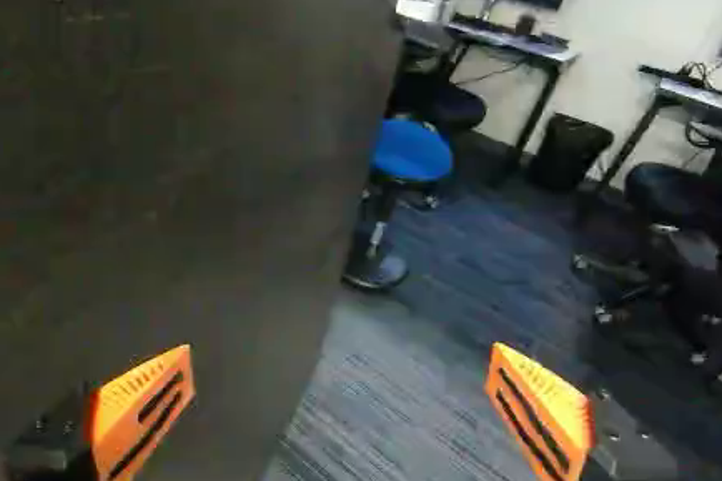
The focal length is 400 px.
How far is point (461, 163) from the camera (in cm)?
261.8
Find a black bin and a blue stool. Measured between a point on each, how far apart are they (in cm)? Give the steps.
Black bin: pixel (569, 155), depth ≈ 240.1 cm
Blue stool: pixel (411, 152), depth ≈ 125.8 cm
Offset in the image plane ≈ 123.0 cm
Depth offset = 240.1 − 125.8 = 114.3 cm
Distance = √(offset in the image plane² + depth offset²) = √(123.0² + 114.3²) = 167.9 cm
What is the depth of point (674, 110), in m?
2.163
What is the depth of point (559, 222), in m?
2.249
